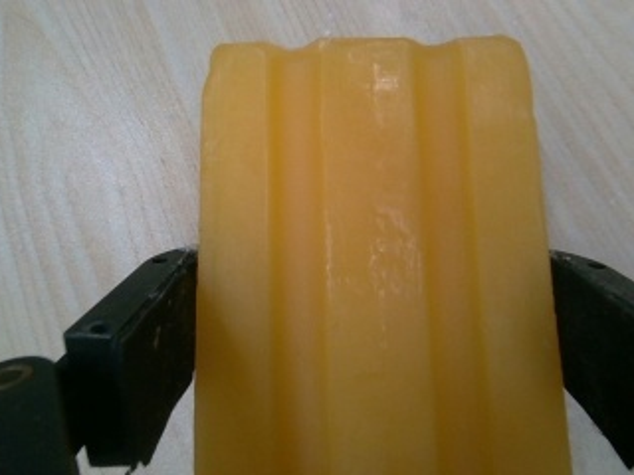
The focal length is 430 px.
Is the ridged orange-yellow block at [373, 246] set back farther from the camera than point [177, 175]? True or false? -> False
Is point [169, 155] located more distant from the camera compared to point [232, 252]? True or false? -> True
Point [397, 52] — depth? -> ~8.4 cm
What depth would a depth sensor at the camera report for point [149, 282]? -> ~7.7 cm
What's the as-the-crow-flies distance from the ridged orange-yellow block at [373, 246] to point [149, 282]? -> ~4.0 cm
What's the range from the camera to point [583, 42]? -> ~12.3 cm
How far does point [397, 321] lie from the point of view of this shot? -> ~7.5 cm
